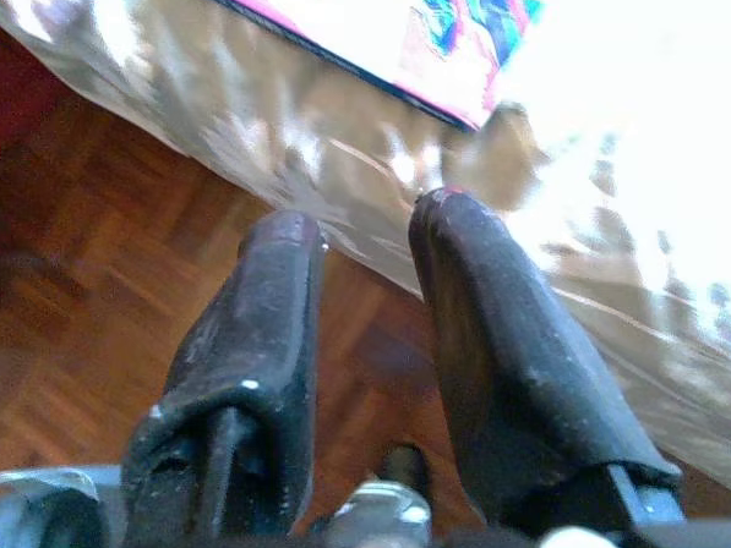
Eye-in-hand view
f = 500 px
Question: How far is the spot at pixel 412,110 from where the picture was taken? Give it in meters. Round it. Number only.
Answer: 0.28

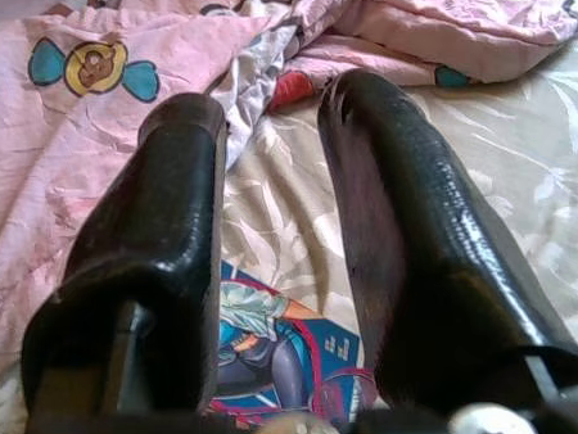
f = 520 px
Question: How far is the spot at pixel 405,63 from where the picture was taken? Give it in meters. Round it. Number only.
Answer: 0.60

